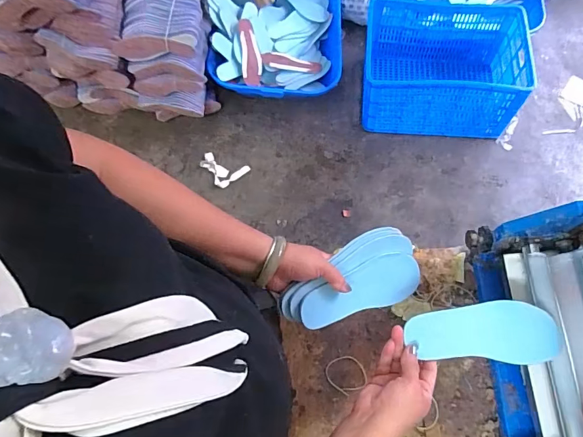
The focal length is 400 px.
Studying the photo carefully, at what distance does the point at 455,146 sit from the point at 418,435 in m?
1.222

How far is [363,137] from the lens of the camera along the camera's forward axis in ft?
5.268

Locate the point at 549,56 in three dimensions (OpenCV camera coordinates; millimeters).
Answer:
(1159, -728, 1641)

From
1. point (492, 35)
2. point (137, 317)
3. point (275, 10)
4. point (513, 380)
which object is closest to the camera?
point (137, 317)

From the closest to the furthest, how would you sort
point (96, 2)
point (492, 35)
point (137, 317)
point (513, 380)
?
point (137, 317), point (513, 380), point (96, 2), point (492, 35)

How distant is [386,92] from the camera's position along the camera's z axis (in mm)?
1364

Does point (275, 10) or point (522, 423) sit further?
point (275, 10)

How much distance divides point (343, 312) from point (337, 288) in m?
0.051

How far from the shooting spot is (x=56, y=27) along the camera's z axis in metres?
1.345

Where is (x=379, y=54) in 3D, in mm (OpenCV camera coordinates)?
(390, -719, 1705)

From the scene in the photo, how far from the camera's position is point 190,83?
4.920ft

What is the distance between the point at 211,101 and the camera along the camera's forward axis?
163.2 cm

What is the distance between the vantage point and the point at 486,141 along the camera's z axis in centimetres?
153.8

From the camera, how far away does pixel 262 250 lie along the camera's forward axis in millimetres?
499

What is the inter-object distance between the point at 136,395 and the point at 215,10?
1.565 meters

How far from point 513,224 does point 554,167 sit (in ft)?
3.926

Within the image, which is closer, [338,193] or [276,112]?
[338,193]

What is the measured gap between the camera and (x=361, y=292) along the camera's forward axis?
574 millimetres

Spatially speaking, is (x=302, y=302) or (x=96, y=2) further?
(x=96, y=2)

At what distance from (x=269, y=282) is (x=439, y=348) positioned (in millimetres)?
235

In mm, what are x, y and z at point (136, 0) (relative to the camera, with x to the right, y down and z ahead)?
(-512, -737, 1441)

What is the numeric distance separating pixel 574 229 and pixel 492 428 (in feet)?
1.125

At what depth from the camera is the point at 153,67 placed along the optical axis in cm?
146.1
